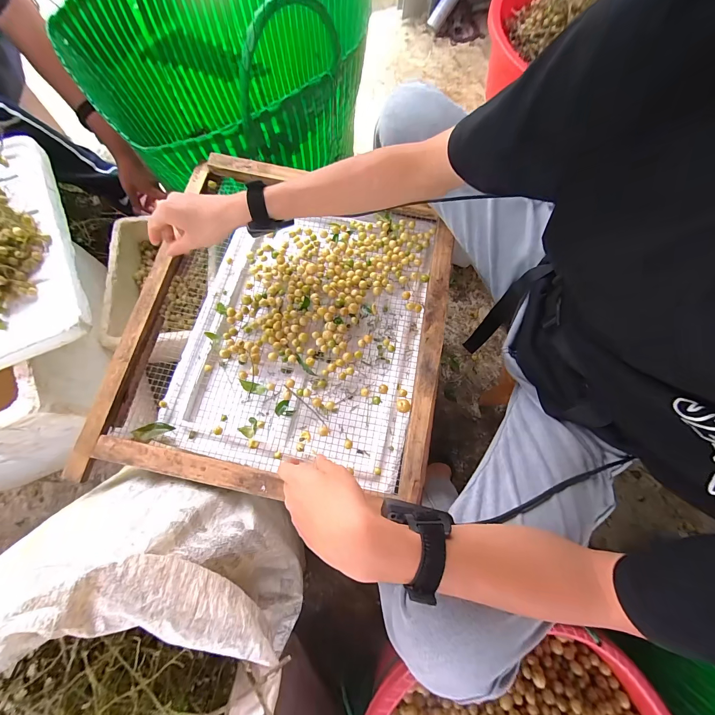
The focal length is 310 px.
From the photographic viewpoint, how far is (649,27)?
15.2 centimetres

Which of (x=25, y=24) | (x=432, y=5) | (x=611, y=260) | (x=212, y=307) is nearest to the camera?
(x=611, y=260)

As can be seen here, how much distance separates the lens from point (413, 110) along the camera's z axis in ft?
1.498

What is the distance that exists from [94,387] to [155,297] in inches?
10.30

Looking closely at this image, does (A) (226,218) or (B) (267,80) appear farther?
(B) (267,80)

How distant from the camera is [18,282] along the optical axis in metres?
0.503

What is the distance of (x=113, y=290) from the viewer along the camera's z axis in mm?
765

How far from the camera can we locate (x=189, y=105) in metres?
1.018

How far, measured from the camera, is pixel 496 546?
0.262m

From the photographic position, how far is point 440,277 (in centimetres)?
50.5

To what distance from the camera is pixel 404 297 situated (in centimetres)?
52.1

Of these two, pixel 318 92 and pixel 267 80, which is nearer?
pixel 318 92

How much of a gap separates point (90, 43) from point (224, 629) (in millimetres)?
1175

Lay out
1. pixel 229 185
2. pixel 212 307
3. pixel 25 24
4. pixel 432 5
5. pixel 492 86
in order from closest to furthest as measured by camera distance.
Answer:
pixel 212 307 → pixel 229 185 → pixel 25 24 → pixel 492 86 → pixel 432 5

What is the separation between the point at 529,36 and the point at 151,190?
1245 mm

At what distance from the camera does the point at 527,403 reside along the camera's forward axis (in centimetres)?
47.5

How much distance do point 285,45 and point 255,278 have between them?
96.8cm

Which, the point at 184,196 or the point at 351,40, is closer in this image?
the point at 184,196

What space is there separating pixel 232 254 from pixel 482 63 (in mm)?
1430

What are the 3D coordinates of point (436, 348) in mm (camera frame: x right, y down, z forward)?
(118, -13, 468)

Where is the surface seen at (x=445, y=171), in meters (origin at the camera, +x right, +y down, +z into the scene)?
(0.102, -0.215, 0.358)

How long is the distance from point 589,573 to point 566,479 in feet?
0.381

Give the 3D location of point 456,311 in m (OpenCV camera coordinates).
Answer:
(0.300, -0.140, 0.935)
